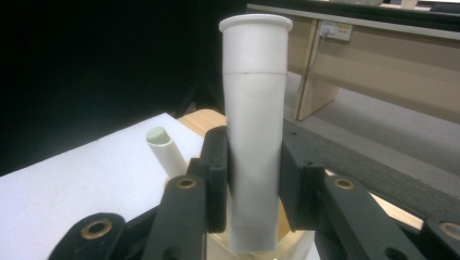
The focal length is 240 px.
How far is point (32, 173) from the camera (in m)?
0.299
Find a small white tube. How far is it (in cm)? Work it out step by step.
Pixel: (162, 143)
Opposite edges: (157, 158), (176, 146)
Apparent span = √((176 − 157)² + (158 − 146)²) = 22 px
Physical span ≈ 1.2 cm
Distance = focal length × physical span / apparent span = 240 × 1.2 / 22 = 13.1 cm
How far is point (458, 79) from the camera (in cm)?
105.6
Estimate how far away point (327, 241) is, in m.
0.067
